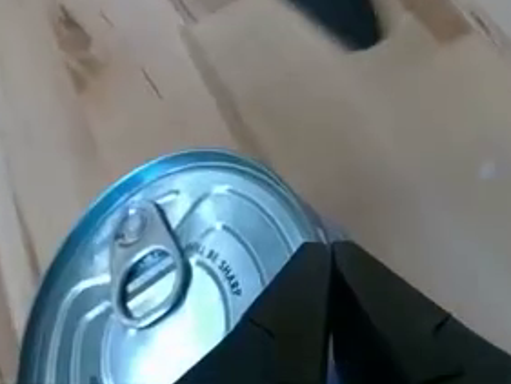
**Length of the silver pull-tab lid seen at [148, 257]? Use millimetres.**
Estimated 29 millimetres.

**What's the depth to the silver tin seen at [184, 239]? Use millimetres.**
It's 140 millimetres away.

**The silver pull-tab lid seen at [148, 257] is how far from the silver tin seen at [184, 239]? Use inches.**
Roughly 0.4 inches in a straight line.

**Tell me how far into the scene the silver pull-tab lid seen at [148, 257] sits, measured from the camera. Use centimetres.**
Somewhere near 14.0 centimetres.

